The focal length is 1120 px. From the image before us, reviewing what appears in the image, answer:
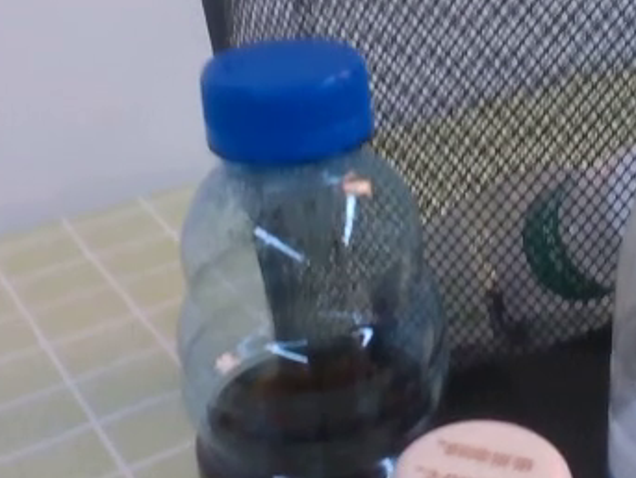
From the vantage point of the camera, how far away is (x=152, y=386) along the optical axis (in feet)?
1.740

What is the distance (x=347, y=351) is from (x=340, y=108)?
6.3 cm

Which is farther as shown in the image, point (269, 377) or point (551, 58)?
point (551, 58)

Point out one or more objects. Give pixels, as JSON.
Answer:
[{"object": "green neck band", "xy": [549, 247]}]

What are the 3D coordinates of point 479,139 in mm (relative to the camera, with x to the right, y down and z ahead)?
(54, -33, 370)

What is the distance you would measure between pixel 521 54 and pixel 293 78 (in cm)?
12.9

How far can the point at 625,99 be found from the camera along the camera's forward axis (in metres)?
0.370

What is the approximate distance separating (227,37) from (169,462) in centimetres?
19.9

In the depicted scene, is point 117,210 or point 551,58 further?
point 117,210

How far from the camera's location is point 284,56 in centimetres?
26.7

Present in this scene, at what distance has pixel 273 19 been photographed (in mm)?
345

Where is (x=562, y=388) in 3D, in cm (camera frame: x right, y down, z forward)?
(9.3, 5.7, 42.1)

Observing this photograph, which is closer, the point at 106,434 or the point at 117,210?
the point at 106,434

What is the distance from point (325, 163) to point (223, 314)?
0.159ft

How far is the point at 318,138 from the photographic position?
0.252m

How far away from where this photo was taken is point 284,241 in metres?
0.268

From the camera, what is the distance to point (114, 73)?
0.691 metres

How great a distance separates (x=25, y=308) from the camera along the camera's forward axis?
0.613 m
